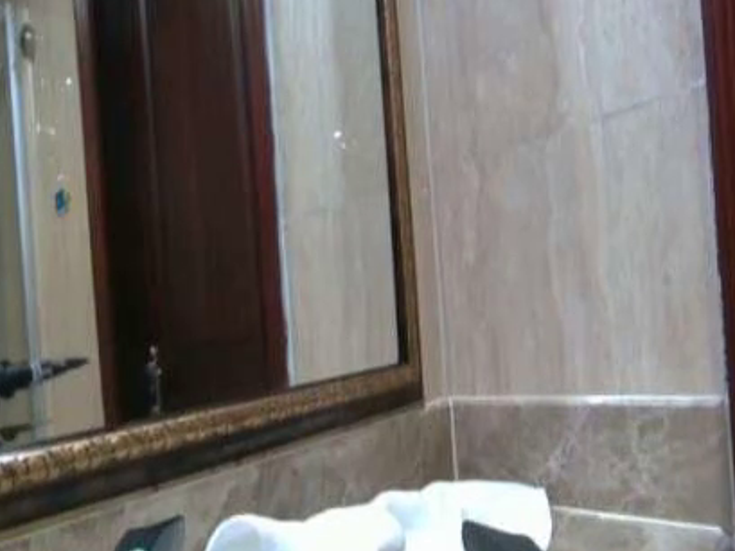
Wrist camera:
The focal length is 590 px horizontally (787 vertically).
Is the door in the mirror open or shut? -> It looks shut.
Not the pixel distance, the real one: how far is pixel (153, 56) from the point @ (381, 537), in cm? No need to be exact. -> about 144 centimeters
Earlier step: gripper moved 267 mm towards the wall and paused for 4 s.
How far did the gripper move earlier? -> The gripper moved 267 mm.
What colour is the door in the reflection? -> The door is dark reddish brown.
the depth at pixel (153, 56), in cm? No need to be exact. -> about 165 centimeters
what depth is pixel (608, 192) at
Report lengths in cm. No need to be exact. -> about 84 centimeters
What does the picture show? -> A framed mirror on a tiled wall reflects a dark wooden door, with a white object at the bottom of the view.
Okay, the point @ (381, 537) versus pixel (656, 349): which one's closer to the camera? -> the point @ (381, 537)
